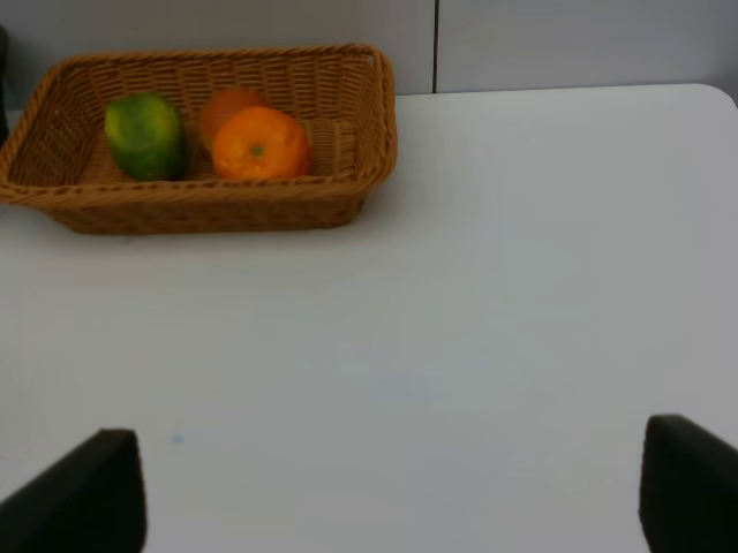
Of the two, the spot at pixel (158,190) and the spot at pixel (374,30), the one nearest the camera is the spot at pixel (158,190).
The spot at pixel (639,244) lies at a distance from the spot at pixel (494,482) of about 23.3 cm.
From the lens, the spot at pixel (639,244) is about 52.7 cm away.
